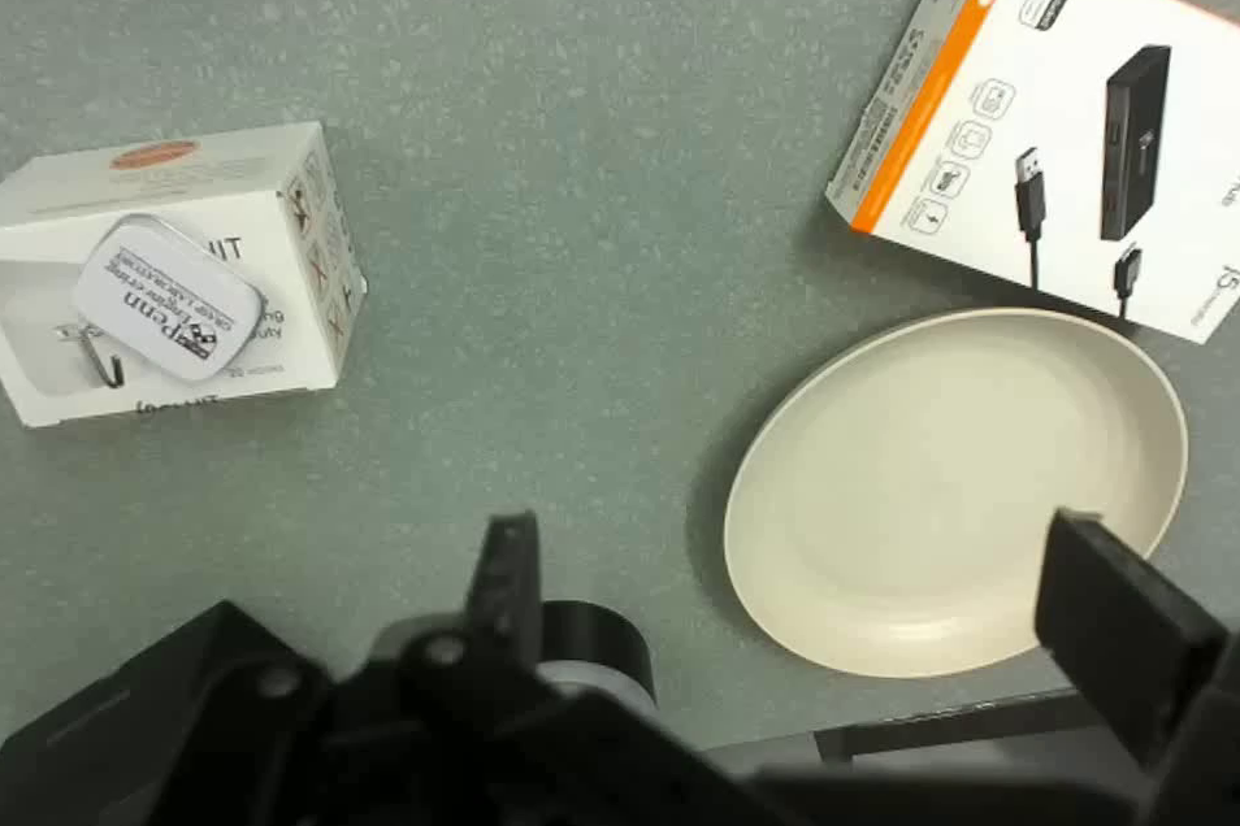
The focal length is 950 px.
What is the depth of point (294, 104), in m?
0.420
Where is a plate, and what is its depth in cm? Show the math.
Position in the image: (993, 414)
Endpoints: (771, 634), (1129, 342)
Size in the image = sqrt((1129 - 771)^2 + (634 - 342)^2) = 462 px
Actual size: about 24.9 cm
Distance = focal length * actual size / size in the image = 950 * 24.9 / 462 = 51.2 cm
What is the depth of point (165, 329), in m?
0.361
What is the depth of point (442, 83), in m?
0.419
